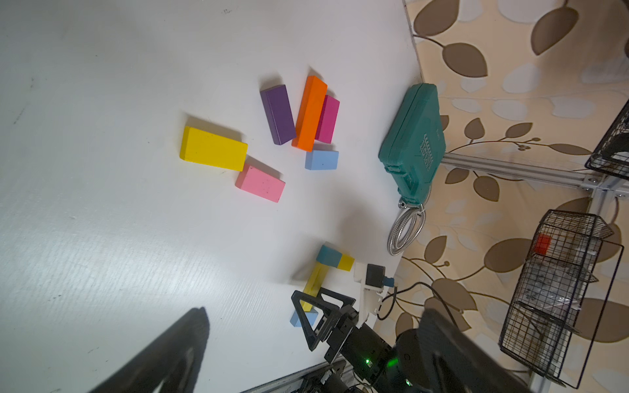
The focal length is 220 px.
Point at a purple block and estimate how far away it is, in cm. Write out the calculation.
Position in the image: (276, 102)
Opposite edges: (267, 118), (291, 112)
Apparent span = √((291 − 267)² + (118 − 112)²) = 25 px
Actual span ≈ 3.0 cm
Depth = focal length × actual span ÷ apparent span = 220 × 3.0 ÷ 25 = 26.4 cm
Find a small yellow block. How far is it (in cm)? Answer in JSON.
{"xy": [208, 149], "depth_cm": 21.4}
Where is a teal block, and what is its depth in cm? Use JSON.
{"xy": [328, 257], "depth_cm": 41.4}
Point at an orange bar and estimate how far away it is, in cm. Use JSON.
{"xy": [315, 90], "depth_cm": 29.0}
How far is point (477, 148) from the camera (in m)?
0.725
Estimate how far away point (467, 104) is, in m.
0.583
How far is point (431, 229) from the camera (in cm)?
81.6
